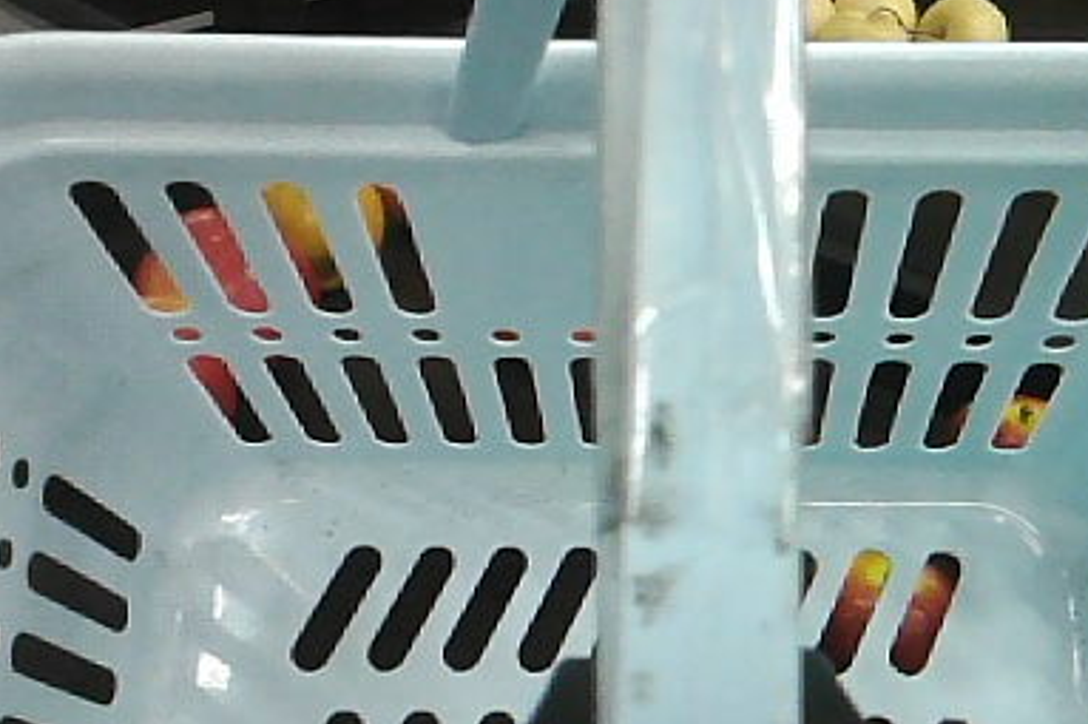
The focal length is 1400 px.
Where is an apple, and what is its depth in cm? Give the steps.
Pixel: (958, 15)
Opposite edges: (921, 18), (1004, 18)
Size in pixels = 1004 - 921 = 83 px
Actual size ≈ 7.1 cm
Distance from the camera = focal length * actual size / size in pixels = 1400 * 7.1 / 83 = 119.8 cm
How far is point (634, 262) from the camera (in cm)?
9.7
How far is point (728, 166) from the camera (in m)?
0.098
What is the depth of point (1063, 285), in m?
0.272
